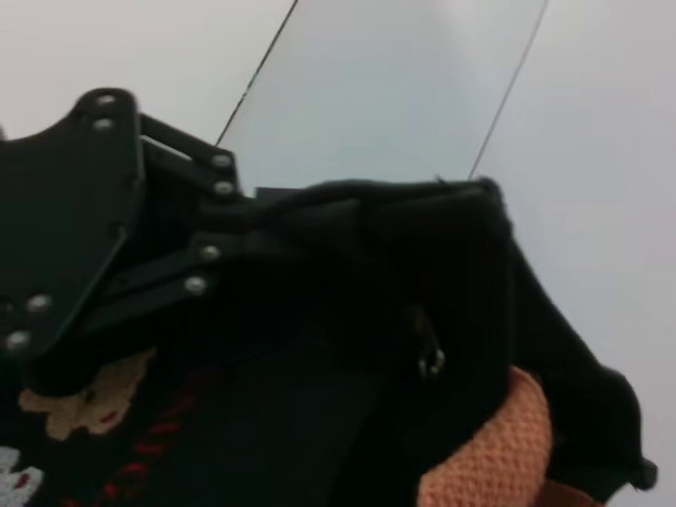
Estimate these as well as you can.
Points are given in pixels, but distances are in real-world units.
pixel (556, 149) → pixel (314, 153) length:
28 centimeters
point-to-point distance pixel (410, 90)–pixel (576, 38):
18 centimeters
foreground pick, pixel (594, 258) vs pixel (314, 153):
pixel (594, 258)
